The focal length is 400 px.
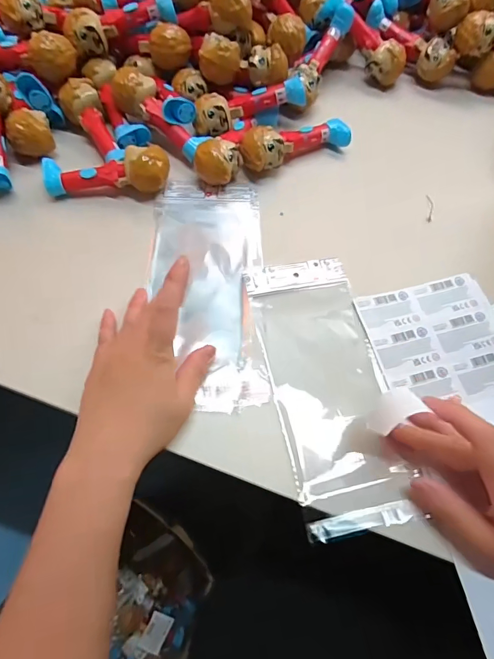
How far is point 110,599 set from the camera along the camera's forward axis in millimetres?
271

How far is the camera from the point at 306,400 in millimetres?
338

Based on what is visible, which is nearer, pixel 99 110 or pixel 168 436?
pixel 168 436

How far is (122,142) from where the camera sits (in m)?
0.441

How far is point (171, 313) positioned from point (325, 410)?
0.148m

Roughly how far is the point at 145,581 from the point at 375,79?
0.908 meters

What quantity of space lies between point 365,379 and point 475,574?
156 millimetres

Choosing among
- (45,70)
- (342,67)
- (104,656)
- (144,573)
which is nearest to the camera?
(104,656)

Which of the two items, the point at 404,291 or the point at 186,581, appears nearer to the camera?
the point at 404,291

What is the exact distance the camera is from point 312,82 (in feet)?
1.519

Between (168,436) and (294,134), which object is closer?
(168,436)

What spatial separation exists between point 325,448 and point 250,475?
0.207 feet

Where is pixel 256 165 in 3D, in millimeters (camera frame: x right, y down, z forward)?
(10, -173, 424)

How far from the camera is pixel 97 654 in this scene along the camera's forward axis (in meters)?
0.260

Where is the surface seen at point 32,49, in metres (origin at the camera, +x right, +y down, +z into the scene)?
(-0.225, -0.292, 0.419)

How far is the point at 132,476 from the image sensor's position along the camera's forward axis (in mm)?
282

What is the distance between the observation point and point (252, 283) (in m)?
0.380

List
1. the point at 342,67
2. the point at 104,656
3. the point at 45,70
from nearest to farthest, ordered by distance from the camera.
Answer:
the point at 104,656, the point at 45,70, the point at 342,67

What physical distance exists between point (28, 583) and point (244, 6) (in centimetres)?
54.9

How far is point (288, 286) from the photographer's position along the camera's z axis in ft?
1.258

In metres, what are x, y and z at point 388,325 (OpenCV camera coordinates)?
(0.132, -0.004, 0.372)

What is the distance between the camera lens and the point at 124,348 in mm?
311

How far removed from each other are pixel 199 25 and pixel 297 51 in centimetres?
11.5
